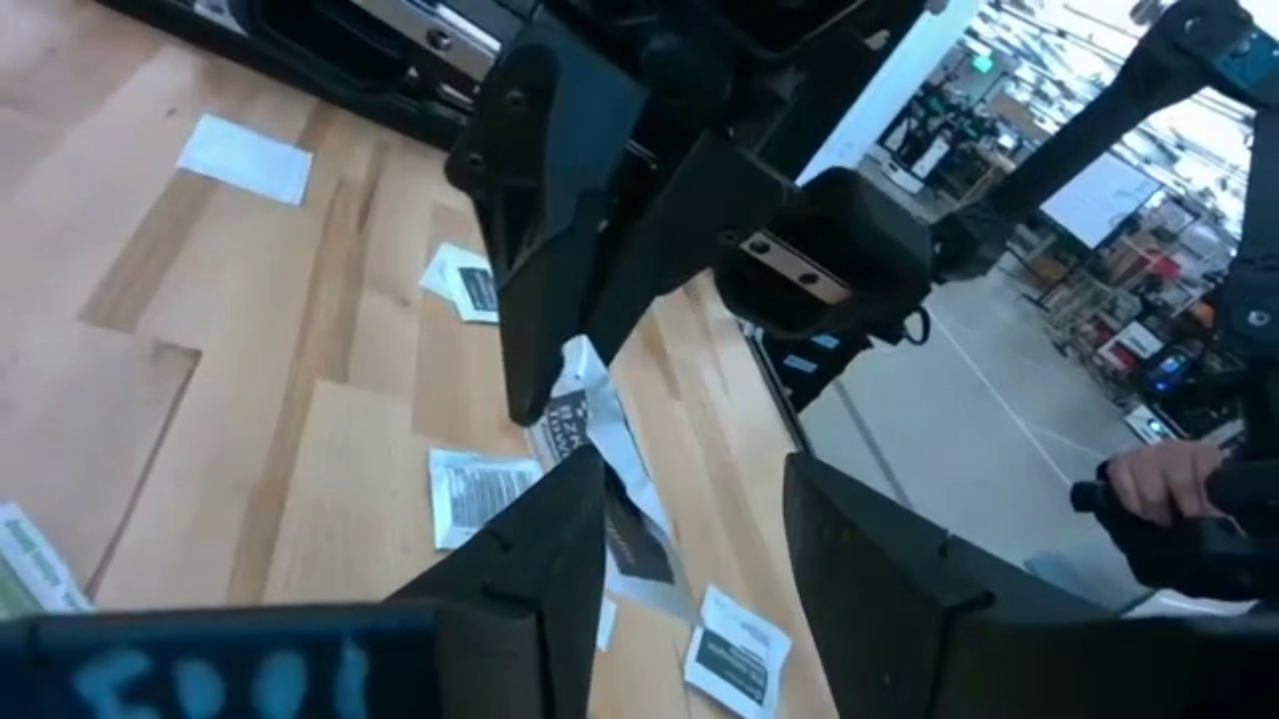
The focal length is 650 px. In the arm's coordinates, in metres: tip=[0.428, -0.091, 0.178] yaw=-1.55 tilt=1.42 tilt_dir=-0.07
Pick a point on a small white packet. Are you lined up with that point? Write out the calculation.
Small white packet: pixel (740, 648)
Going straight down, the gripper lands at: (658, 535)
Offset right in the image ≈ 0.128 m
Offset up in the image ≈ 0.110 m (measured parallel to the ground, though from here the point appears below the landing spot)
Image right, in the arm's axes = (cos(yaw), sin(yaw)) = (cos(-1.55), sin(-1.55)) = (0.021, -1.000)
Image up, in the arm's axes = (-sin(yaw), cos(yaw)) = (1.000, 0.021)
Move = offset right · image right + offset up · image up = 0.128 · (0.021, -1.000) + 0.110 · (1.000, 0.021) = (0.113, -0.126) m
Goal = tip + move = (0.428, -0.091) + (0.113, -0.126) = (0.541, -0.217) m
Distance to move = √(0.113² + (-0.126)²) = 0.169 m
Lined up (within 0.02 m)? 0.169 ≥ 0.02, so no
